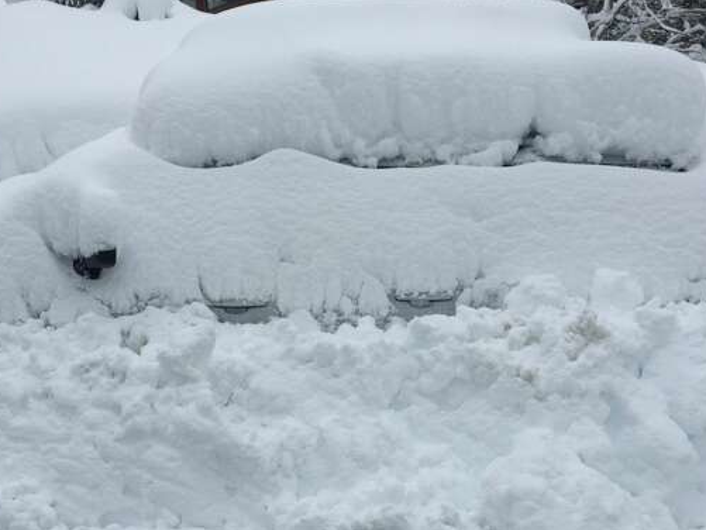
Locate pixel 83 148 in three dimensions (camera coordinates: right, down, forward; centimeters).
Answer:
(-111, -48, 345)

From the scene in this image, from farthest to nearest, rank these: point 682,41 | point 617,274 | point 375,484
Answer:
point 682,41
point 617,274
point 375,484

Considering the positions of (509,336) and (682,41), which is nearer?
(509,336)

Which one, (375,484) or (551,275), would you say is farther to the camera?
(551,275)

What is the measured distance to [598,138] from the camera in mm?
3250

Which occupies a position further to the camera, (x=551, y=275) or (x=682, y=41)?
(x=682, y=41)

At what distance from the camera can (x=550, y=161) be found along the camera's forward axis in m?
3.28

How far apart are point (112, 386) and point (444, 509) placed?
1.21 m

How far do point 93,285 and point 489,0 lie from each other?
2.28 metres

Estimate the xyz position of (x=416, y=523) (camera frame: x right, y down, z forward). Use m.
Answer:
(0.19, 0.79, 2.51)

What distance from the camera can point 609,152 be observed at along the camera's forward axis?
3290 millimetres

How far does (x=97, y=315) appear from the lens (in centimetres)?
310

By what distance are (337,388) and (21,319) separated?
1.23 meters

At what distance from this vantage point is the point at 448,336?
2991mm

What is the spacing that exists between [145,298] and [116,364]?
0.96 ft

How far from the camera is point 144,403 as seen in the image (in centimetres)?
281

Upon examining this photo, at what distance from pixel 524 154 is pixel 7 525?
228 cm

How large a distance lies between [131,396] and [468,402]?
116cm

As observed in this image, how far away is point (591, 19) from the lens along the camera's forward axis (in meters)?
13.1

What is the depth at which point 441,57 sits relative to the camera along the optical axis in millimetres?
3302

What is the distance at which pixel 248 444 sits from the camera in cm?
273

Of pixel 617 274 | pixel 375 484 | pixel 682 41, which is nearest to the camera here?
pixel 375 484

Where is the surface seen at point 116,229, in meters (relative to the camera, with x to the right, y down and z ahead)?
(-0.86, -0.13, 3.04)
